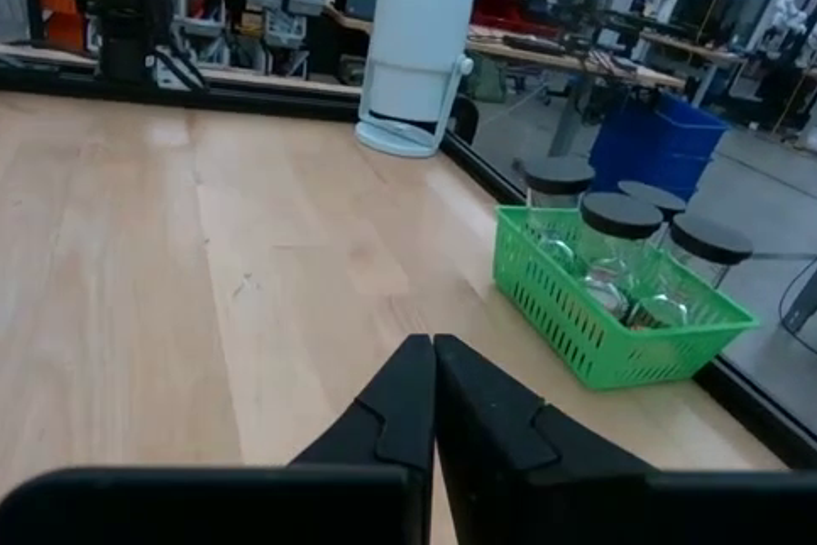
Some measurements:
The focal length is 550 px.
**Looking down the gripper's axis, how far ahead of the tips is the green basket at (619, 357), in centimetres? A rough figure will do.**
About 18cm

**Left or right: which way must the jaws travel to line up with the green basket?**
Right

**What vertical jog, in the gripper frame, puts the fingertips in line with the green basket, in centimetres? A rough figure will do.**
Down by 11cm

